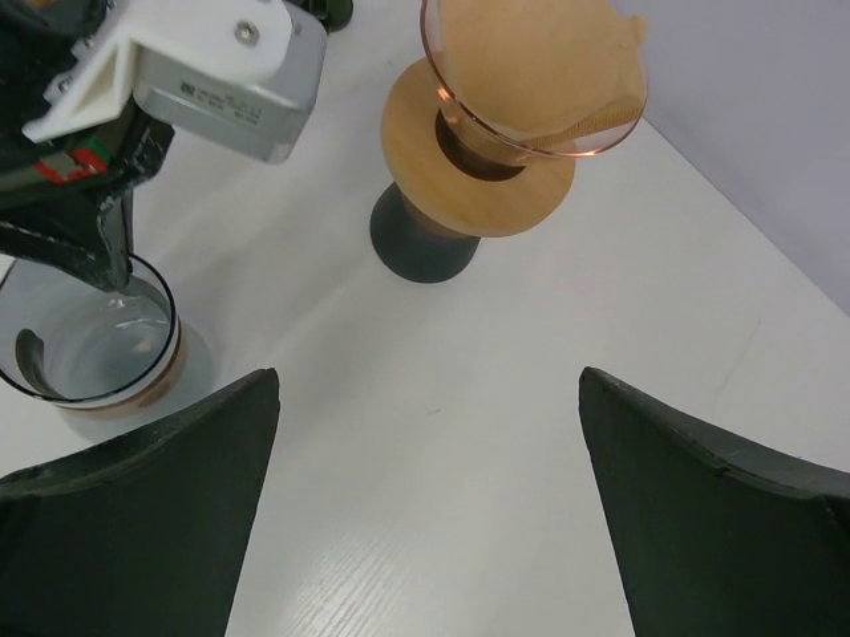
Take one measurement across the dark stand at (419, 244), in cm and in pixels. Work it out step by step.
Actual size ≈ 8.2 cm
Edge pixels: (372, 214), (459, 270)
Apparent size = sqrt((459 - 372)^2 + (270 - 214)^2) = 103 px
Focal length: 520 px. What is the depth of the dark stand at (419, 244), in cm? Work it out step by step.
Distance from the camera = focal length * actual size / apparent size = 520 * 8.2 / 103 = 41.4 cm
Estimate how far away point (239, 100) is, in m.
0.140
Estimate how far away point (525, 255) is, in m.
0.456
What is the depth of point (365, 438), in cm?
37.8
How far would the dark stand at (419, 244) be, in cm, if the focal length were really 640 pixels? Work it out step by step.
Distance from the camera = focal length * actual size / apparent size = 640 * 8.2 / 103 = 51.0 cm
